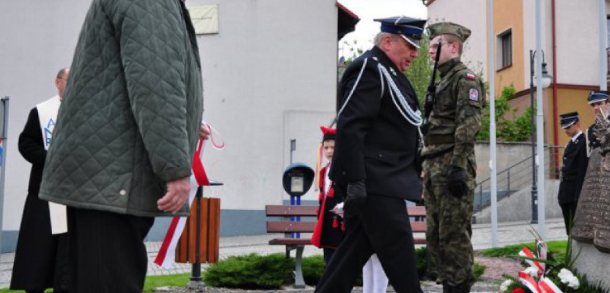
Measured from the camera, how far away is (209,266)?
852cm

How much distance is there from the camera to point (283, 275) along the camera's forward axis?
8.48 metres

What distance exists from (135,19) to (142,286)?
43.3 inches

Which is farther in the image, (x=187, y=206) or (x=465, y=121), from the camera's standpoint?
(x=465, y=121)

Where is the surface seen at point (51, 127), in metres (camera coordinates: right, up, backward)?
(-2.43, 0.19, -6.96)

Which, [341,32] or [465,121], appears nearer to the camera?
[465,121]

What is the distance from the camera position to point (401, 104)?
15.4ft

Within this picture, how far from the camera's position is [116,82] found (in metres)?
2.94

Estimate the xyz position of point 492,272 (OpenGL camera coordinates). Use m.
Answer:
(2.60, -1.75, -9.94)

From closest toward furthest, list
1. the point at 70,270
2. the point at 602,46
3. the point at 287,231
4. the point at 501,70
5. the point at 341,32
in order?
1. the point at 70,270
2. the point at 287,231
3. the point at 602,46
4. the point at 341,32
5. the point at 501,70

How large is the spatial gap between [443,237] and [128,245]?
337 cm

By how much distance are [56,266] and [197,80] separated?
14.8 ft

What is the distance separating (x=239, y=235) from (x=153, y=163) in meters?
19.0

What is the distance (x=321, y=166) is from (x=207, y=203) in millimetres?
1688

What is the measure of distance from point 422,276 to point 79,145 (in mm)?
6432

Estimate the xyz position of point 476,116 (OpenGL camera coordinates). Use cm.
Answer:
(137, 24, -571)

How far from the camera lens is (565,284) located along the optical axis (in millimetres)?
5303

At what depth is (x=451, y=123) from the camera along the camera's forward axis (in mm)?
5921

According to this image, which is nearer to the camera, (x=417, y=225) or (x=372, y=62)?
(x=372, y=62)

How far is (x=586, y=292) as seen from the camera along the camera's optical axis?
17.1 ft

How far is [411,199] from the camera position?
4.67 meters

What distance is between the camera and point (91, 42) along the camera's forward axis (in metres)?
3.01

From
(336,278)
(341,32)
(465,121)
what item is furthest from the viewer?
(341,32)
